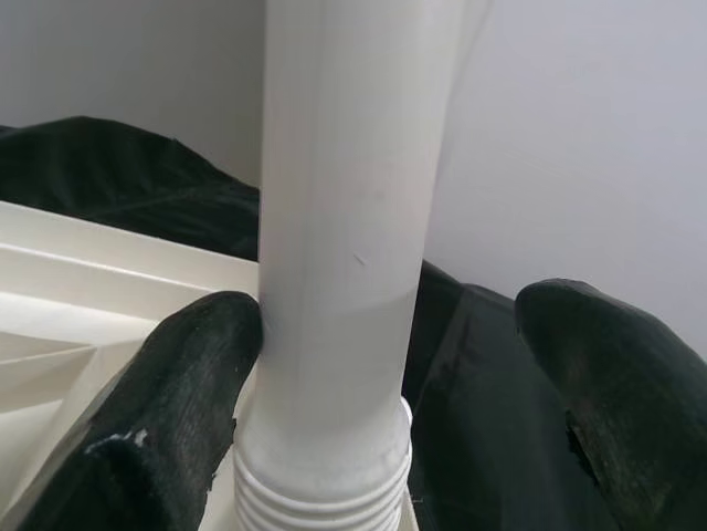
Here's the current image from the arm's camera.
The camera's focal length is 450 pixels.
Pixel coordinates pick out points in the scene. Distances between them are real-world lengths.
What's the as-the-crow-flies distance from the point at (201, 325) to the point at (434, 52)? roughly 6.2 cm
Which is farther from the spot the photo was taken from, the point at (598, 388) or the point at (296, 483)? the point at (296, 483)
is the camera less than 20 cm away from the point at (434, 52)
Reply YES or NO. YES
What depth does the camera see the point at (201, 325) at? roughly 7.8 cm
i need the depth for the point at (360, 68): roughly 7.4 cm
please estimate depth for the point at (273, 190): roughly 8.6 cm
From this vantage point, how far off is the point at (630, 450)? roughly 6.6 cm
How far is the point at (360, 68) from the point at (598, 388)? roughly 6.6 cm
